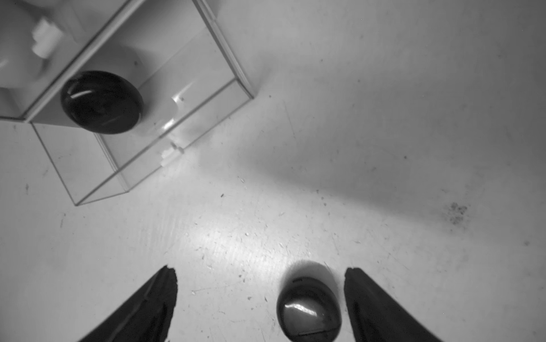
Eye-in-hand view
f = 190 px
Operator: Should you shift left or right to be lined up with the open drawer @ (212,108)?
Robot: left
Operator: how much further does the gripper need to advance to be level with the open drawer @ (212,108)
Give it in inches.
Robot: ~4.0 in
